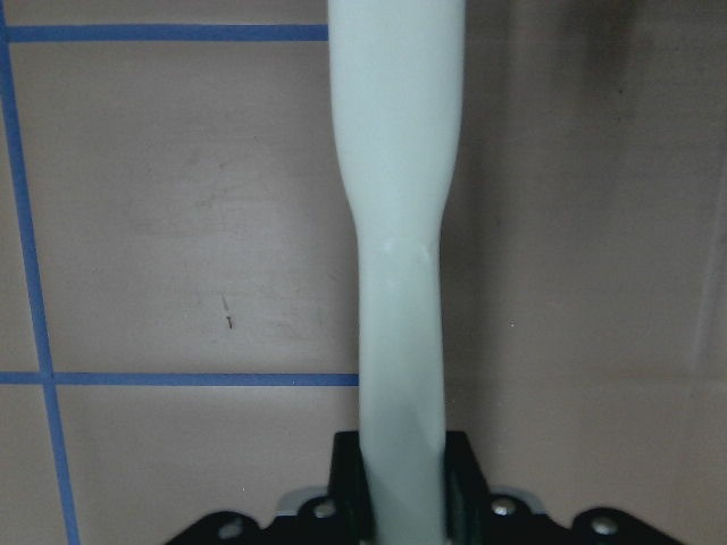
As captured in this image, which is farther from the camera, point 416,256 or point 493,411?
point 493,411

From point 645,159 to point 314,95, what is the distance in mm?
225

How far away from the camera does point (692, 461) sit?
1.326 feet

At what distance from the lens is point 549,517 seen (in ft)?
0.35

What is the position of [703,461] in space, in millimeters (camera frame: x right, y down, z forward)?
(260, 144, 404)

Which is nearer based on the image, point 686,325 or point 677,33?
point 677,33

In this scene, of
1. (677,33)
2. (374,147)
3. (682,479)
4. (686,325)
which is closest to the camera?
(374,147)

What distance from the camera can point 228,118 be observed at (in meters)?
0.35

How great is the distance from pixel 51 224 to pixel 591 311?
0.39 meters

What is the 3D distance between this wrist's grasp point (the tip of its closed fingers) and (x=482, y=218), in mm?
234

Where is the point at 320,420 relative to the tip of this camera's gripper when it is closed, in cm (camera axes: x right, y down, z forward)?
(-4.7, 5.3, 23.9)

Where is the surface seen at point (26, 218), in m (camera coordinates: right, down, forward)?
(-0.236, -0.039, 0.365)

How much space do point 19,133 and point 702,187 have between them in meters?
0.46

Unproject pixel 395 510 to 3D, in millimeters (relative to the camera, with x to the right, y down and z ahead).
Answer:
(8, 62, 138)

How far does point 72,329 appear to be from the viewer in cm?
38.4

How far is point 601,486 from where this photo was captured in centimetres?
41.0

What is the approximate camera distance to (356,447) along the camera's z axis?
0.14 m

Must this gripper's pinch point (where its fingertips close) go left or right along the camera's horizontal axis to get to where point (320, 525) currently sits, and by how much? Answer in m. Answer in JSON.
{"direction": "left", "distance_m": 0.022}

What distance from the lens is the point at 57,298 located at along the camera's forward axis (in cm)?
37.8

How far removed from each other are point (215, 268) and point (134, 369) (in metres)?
0.10

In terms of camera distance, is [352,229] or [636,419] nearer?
[352,229]

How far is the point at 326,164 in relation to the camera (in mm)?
355

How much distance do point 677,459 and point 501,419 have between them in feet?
0.46

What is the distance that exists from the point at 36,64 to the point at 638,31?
1.273 feet

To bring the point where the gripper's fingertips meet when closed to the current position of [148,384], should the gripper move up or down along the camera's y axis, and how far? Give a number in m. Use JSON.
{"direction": "down", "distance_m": 0.024}

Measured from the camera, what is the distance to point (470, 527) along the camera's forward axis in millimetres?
113

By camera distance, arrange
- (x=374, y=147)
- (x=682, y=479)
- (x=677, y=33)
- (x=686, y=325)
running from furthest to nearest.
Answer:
(x=682, y=479), (x=686, y=325), (x=677, y=33), (x=374, y=147)
